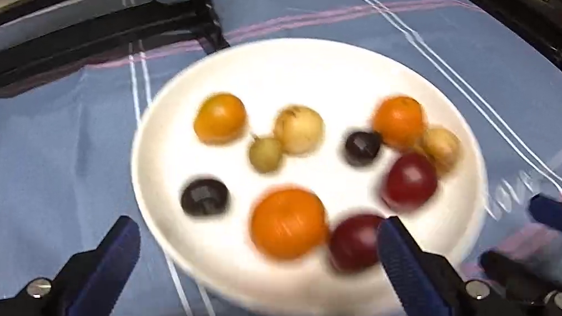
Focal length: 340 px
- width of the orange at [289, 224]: 43 mm.
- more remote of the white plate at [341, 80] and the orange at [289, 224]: The white plate.
